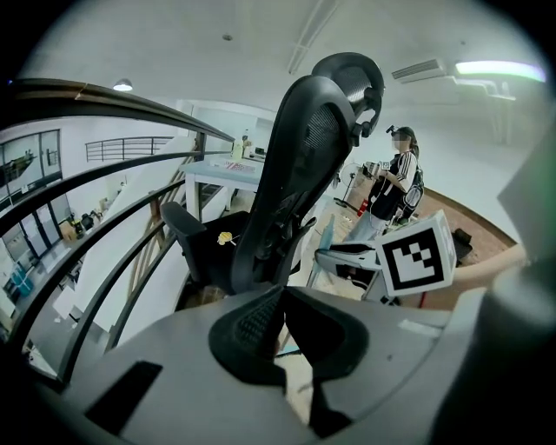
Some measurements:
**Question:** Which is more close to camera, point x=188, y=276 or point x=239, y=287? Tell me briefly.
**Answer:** Point x=239, y=287, it seems.

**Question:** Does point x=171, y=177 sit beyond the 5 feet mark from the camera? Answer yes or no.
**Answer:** yes

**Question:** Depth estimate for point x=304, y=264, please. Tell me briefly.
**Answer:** Maybe 4.2 feet.

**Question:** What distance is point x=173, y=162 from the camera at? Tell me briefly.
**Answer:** 7.7 feet or so.

